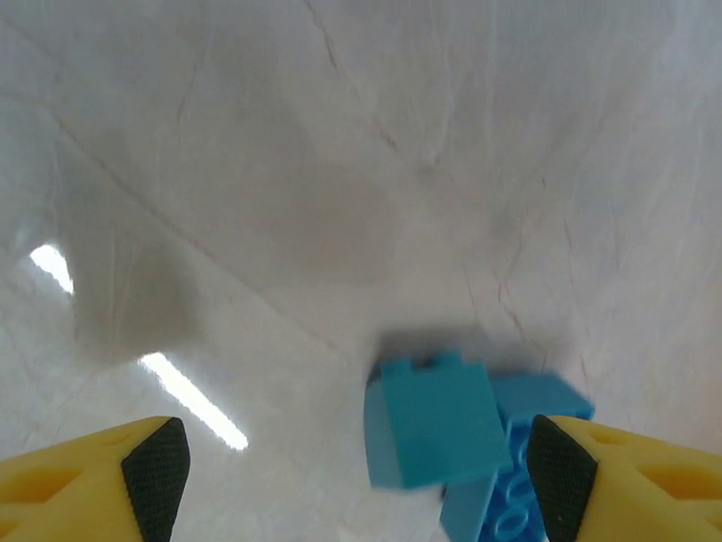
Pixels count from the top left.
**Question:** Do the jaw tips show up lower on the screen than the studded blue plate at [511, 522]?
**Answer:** no

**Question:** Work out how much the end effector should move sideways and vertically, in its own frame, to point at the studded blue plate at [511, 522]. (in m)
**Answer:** right 0.05 and down 0.07

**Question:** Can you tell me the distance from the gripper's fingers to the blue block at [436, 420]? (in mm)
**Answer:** 33

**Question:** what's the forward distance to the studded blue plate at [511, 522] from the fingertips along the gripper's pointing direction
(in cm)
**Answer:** 3

